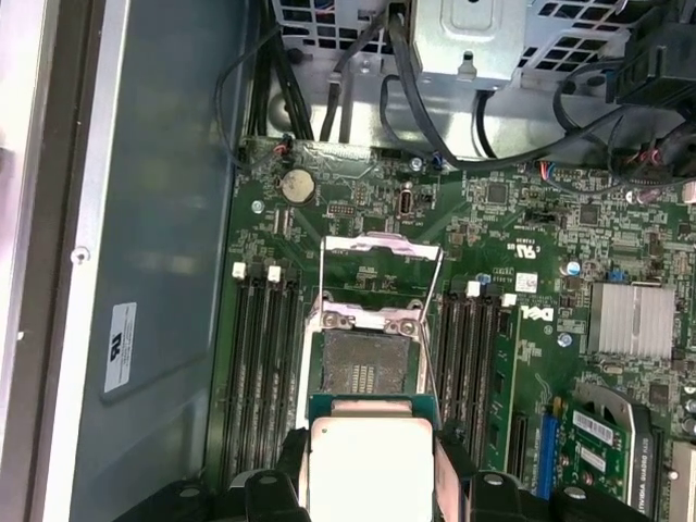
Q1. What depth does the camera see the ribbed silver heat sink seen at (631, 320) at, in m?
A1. 0.252 metres

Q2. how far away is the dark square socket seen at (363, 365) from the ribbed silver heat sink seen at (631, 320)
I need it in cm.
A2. 16.1 centimetres

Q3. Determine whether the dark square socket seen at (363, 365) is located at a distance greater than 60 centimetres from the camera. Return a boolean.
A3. false

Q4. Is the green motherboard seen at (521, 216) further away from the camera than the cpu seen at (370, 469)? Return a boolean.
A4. true

